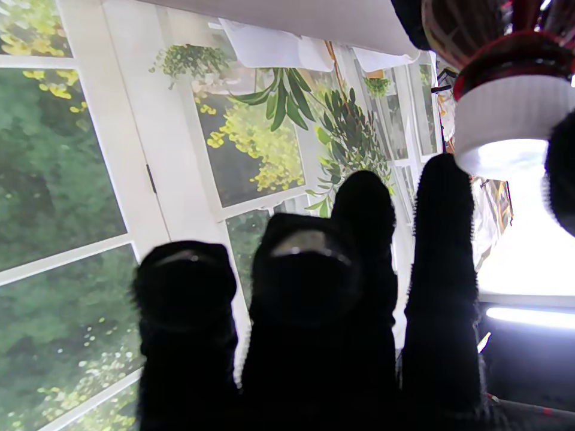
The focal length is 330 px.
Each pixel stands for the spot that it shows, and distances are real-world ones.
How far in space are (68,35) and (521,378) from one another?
11.100 ft

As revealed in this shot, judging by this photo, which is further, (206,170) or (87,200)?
(206,170)

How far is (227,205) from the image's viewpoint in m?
0.541

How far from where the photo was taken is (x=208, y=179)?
514 millimetres

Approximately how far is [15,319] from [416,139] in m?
1.188

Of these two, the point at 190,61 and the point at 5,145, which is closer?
the point at 5,145

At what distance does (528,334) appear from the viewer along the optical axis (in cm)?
245.8

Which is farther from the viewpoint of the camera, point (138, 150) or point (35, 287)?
point (138, 150)

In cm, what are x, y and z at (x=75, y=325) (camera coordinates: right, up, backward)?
(-23.2, -12.2, -39.3)

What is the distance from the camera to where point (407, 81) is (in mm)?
1139

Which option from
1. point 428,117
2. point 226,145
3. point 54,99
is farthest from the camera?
point 428,117

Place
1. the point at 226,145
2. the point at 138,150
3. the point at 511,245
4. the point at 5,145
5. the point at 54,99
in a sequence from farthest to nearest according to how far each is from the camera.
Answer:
1. the point at 511,245
2. the point at 226,145
3. the point at 138,150
4. the point at 54,99
5. the point at 5,145

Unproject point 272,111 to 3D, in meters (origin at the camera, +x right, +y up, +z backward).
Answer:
(-0.024, 0.192, -0.608)

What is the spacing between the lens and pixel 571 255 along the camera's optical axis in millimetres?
2753

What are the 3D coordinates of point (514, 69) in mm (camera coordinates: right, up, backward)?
(60, 39, -79)

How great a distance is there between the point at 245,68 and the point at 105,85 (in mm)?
224

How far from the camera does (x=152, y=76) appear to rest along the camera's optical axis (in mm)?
455

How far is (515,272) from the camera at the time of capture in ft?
9.822

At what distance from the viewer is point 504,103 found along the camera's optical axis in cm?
7.9

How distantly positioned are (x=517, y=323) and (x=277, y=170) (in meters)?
2.875

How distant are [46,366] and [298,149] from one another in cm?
49.0

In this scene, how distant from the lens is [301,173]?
0.664 metres

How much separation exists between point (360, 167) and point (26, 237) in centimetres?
66.8
